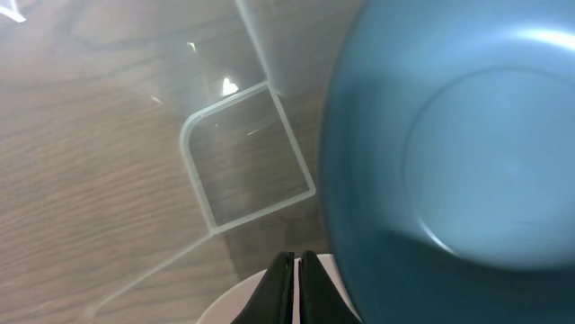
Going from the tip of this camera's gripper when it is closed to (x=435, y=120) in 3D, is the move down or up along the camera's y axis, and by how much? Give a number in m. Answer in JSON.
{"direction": "up", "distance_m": 0.053}

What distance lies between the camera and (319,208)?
6.94 inches

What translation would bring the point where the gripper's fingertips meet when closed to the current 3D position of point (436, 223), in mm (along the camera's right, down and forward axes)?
(69, -5, 40)

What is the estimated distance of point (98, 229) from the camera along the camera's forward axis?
199mm

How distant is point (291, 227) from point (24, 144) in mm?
207

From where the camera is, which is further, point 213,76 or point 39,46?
point 39,46

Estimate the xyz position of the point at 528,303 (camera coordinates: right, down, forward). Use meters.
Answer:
(0.102, 0.060, 0.124)

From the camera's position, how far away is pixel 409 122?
13.6 centimetres

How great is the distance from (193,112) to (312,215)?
0.102 meters

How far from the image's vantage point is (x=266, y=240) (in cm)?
18.1

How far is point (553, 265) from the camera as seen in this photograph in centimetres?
12.7

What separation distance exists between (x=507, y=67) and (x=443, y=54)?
0.100 feet

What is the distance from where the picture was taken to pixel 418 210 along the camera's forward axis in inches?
5.37

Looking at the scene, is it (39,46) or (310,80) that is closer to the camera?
(310,80)

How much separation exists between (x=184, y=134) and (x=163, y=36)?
0.236ft

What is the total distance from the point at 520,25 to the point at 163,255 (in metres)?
0.227

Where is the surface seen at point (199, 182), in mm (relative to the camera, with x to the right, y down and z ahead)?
(-59, 13, 190)

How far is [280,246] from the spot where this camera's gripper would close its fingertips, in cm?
8.6

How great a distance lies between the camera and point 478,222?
13.3 centimetres

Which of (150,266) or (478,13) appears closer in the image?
(478,13)

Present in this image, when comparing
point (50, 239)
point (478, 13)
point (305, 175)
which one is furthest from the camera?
point (50, 239)

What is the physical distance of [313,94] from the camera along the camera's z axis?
0.182 m

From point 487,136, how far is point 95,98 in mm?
244

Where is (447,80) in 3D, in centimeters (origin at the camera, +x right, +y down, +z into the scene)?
(7.2, -3.7, 13.2)

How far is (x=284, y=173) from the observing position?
0.182m

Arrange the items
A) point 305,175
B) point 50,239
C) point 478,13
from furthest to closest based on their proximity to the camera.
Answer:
point 50,239 → point 305,175 → point 478,13

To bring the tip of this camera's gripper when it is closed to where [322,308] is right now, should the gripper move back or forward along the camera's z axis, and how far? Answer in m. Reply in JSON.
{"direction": "back", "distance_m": 0.036}
